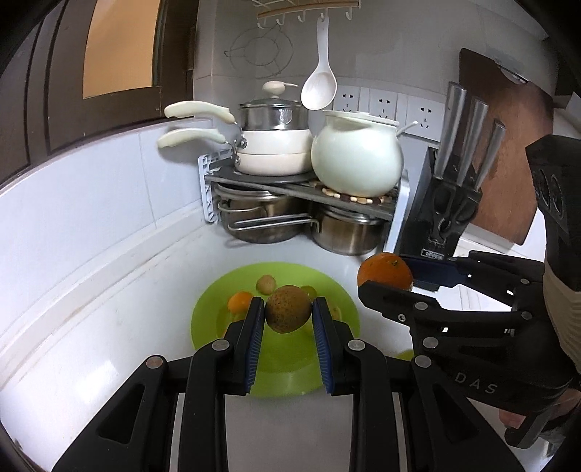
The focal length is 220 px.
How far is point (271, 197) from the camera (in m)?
0.379
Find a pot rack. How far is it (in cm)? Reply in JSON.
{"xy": [301, 189], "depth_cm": 36.3}
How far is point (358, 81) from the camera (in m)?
0.376
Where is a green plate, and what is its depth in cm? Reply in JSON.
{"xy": [283, 381], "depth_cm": 20.6}
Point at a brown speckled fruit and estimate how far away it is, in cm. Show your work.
Pixel: (288, 309)
Edges: (288, 285), (288, 333)
Size in pixels = 333 - 285 = 48 px
Real size ≈ 2.6 cm
Depth = focal length · real size / size in pixels = 220 · 2.6 / 48 = 11.9 cm
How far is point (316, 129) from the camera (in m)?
0.469
